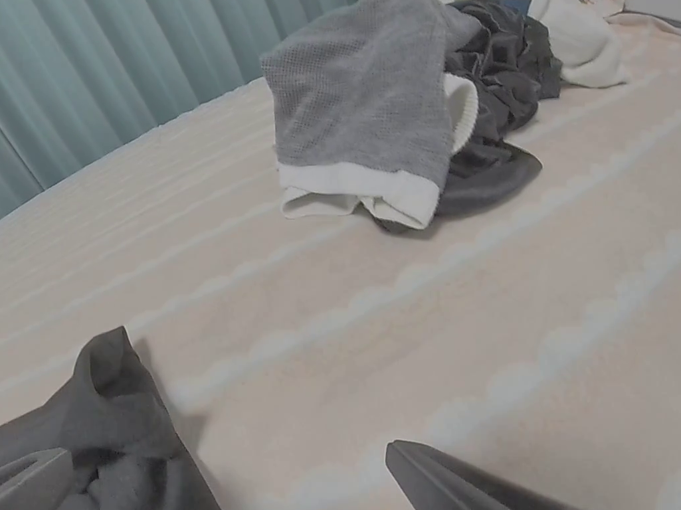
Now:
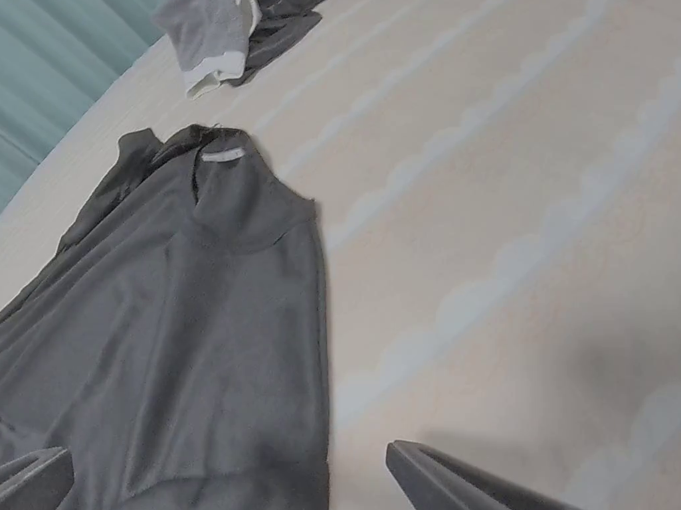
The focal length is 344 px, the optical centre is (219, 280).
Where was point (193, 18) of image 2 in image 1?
[328, 86]
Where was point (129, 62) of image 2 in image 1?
[175, 113]
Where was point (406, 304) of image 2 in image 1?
out of view
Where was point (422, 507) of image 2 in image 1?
on the gripper
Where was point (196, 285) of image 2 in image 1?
out of view
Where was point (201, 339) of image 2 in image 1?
out of view
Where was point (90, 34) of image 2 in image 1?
[140, 69]
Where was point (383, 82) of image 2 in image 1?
out of view
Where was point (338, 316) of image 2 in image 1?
out of view
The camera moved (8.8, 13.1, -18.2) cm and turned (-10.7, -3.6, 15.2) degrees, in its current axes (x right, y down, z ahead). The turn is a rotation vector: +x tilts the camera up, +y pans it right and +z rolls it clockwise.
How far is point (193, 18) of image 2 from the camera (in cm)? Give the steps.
In image 1: (328, 86)
Lens distortion: too large to triangulate
Depth by eye: about 39.0 cm
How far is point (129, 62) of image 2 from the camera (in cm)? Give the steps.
In image 1: (175, 113)
Lens distortion: too large to triangulate
Depth by eye: about 137.8 cm
